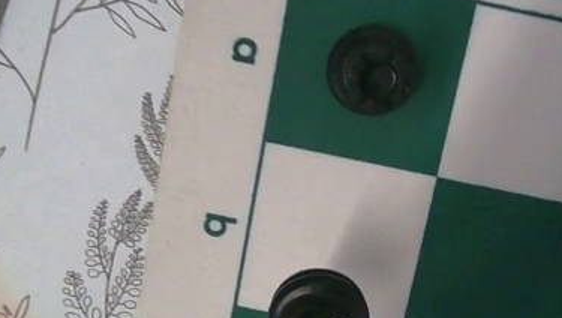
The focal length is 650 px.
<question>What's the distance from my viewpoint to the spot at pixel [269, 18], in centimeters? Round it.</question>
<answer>13</answer>
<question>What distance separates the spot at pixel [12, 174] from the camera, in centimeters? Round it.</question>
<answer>14</answer>
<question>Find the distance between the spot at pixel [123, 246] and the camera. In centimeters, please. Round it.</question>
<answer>14</answer>
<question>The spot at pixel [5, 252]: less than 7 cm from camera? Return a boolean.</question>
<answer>false</answer>
